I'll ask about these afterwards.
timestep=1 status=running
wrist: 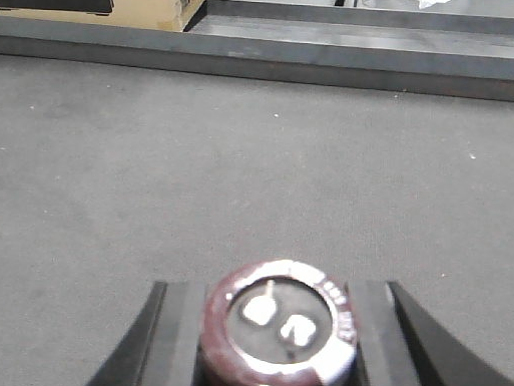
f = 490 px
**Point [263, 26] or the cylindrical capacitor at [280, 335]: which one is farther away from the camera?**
Point [263, 26].

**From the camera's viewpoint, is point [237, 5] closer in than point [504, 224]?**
No.

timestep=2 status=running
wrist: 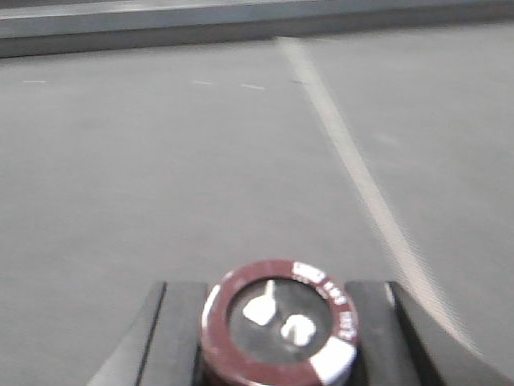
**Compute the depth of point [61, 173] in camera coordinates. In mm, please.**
About 704 millimeters.

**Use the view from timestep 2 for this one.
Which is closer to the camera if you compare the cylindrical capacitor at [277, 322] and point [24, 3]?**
The cylindrical capacitor at [277, 322].

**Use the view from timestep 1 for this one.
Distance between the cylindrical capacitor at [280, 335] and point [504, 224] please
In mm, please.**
About 598 millimeters.

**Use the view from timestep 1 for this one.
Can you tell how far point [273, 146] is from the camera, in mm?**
About 739 millimeters.

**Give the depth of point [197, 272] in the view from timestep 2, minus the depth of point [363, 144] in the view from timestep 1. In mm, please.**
-174 millimeters.

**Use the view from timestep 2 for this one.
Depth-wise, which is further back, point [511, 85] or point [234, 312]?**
Point [511, 85].

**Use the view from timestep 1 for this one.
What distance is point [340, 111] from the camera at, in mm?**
About 807 millimeters.

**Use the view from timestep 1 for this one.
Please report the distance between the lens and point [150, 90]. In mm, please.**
About 870 millimeters.

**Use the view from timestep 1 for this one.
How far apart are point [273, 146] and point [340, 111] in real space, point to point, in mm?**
About 146 millimeters.

